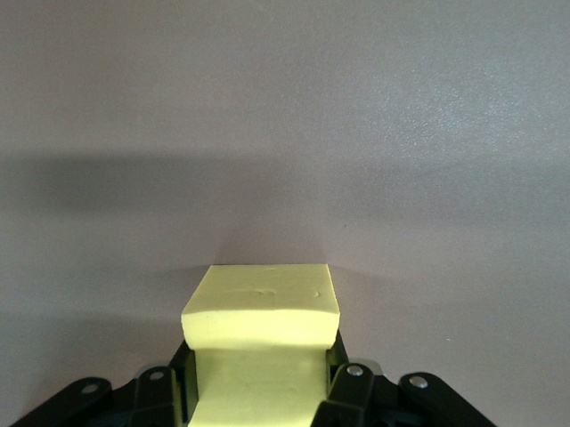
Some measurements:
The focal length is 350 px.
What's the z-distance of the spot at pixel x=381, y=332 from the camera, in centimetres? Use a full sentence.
Seen from the camera, the spot at pixel x=381, y=332 lies at a depth of 19.1 cm.

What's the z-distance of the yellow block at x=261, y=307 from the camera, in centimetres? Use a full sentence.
Seen from the camera, the yellow block at x=261, y=307 lies at a depth of 13.2 cm.

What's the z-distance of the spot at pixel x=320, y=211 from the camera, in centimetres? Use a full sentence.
Seen from the camera, the spot at pixel x=320, y=211 lies at a depth of 18.0 cm.

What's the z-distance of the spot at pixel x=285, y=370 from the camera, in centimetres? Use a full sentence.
Seen from the camera, the spot at pixel x=285, y=370 lies at a depth of 13.3 cm.

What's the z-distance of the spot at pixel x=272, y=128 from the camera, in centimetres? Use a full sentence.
Seen from the camera, the spot at pixel x=272, y=128 lies at a depth of 17.3 cm.

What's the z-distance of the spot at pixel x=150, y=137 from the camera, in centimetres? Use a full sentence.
Seen from the camera, the spot at pixel x=150, y=137 lies at a depth of 17.5 cm.

